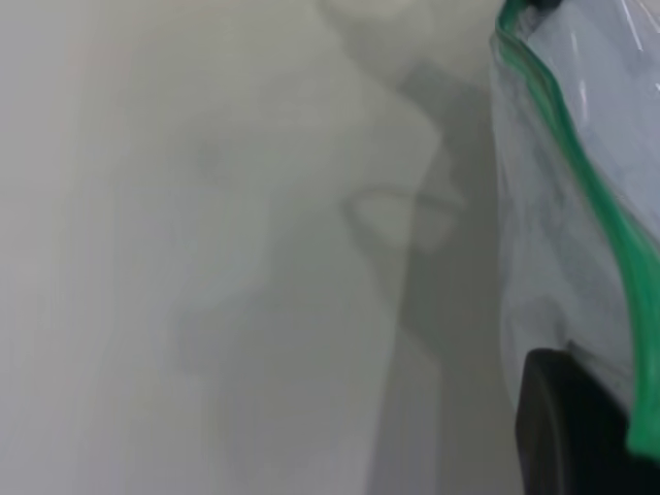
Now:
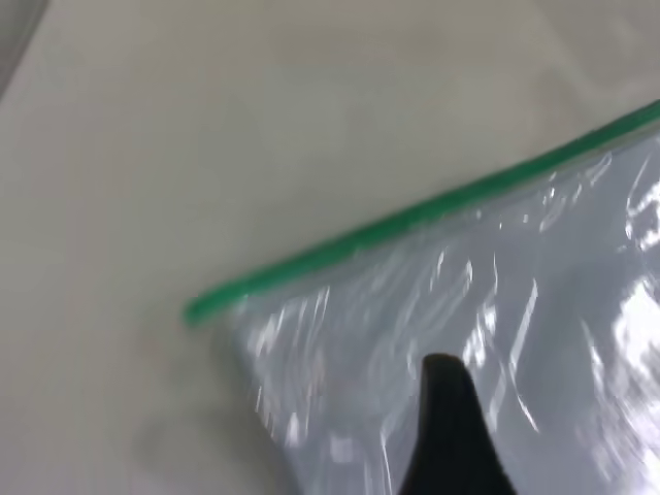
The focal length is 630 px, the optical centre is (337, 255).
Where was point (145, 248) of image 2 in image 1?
[24, 373]
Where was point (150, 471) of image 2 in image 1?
out of view
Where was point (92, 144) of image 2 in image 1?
out of view
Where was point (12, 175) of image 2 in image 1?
out of view
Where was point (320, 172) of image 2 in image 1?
[196, 223]
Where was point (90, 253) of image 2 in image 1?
out of view
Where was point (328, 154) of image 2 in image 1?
[198, 201]
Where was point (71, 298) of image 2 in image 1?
out of view
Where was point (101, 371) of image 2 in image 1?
out of view
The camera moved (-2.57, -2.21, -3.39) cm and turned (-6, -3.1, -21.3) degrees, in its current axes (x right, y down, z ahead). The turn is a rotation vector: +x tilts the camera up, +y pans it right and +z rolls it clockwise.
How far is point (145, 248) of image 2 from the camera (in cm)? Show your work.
Match in image 1: (24, 373)
Lens distortion: small
Without the rotation = (24, 373) rotated by (6, 3.1, 21.3) degrees = (57, 194)
Disparity in x = 57 - 145 = -88 px
Pixels from centre = 57 - 337 = -280 px
Depth = (focal length * move right - pixels from centre * move ahead) / disparity = (630 * (-2.57) - (-280) * (-3.39)) / (-88) = (-1619.1 - 949.2) / (-88) = -2568.3 / (-88) = 29.2 cm
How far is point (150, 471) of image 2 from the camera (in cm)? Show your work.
Match in image 1: out of view, so can't triangulate
Depth by eye ≈ 26.7 cm
